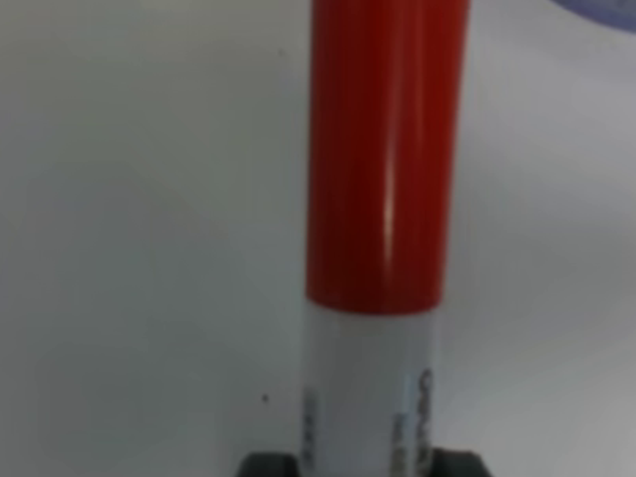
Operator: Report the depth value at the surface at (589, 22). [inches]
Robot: About 6.8 in from the camera.
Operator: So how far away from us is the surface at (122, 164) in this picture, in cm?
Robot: I'd say 17.8 cm.
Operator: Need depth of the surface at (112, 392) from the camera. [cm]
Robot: About 17.4 cm from the camera.
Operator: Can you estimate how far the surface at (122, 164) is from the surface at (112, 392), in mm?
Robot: Straight line: 42 mm.
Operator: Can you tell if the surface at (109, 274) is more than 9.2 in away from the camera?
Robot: nope
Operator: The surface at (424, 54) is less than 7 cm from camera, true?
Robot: nope
